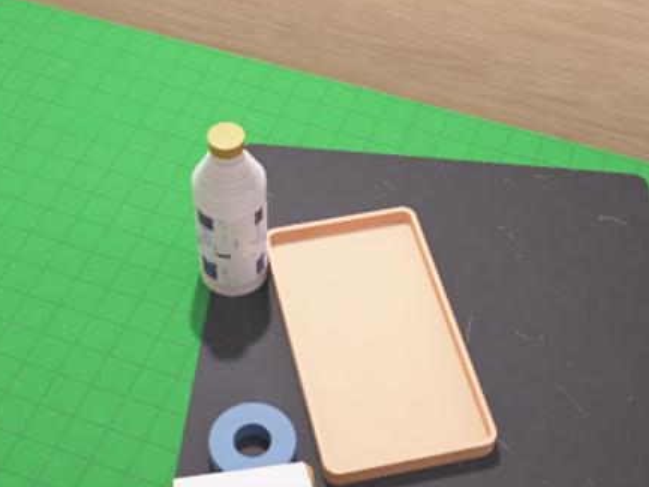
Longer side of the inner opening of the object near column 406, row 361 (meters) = 0.253
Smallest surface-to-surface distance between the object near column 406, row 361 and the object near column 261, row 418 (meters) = 0.017
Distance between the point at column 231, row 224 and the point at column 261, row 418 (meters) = 0.166
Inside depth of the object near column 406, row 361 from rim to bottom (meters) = 0.015
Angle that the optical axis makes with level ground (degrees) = 51
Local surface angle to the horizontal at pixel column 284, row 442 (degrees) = 0
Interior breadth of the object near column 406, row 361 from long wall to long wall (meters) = 0.138
